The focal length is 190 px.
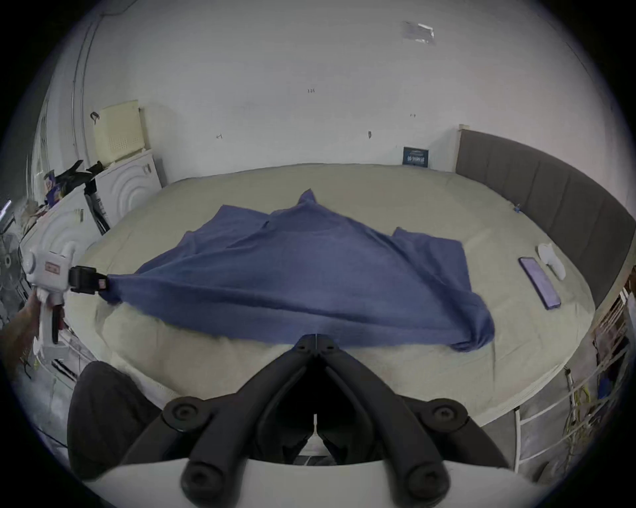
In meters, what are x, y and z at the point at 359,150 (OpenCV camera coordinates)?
(0.253, -0.639, 1.029)

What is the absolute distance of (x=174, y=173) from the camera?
45.73 inches

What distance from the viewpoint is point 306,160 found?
1091 millimetres

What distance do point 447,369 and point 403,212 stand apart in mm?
401

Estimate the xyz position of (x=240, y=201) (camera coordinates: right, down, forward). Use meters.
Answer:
(-0.261, -0.181, 0.589)

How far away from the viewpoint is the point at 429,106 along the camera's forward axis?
776 millimetres

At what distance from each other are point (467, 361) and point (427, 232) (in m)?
0.29

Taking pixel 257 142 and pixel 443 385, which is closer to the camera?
pixel 443 385

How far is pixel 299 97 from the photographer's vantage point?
0.85 meters

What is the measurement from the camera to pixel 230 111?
903 millimetres

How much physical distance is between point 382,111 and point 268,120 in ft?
2.27

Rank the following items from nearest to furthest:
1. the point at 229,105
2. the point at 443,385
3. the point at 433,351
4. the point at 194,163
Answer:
the point at 443,385 → the point at 433,351 → the point at 229,105 → the point at 194,163

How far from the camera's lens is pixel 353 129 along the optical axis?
3.122 feet

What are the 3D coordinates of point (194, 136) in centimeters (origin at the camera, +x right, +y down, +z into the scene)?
(-89.1, -85.2, 99.3)

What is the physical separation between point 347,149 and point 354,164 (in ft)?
0.39

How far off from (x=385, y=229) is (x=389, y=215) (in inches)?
3.13

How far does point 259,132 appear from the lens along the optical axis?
99.5 centimetres

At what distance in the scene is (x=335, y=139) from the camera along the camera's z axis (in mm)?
999

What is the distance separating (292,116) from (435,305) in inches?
46.65

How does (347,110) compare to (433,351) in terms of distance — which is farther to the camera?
(347,110)

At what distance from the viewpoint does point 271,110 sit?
906mm

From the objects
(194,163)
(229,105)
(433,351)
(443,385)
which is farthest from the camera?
(194,163)

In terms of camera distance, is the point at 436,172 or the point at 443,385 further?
the point at 436,172
